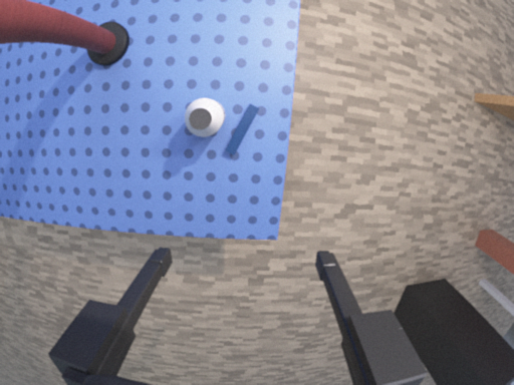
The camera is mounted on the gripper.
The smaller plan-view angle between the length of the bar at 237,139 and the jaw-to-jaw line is 62°.
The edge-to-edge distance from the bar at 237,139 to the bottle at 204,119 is 2.7 centimeters.
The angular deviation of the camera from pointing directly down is 20°.
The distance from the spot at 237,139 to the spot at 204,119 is 13.6 centimeters.
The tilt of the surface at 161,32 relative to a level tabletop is 0°.
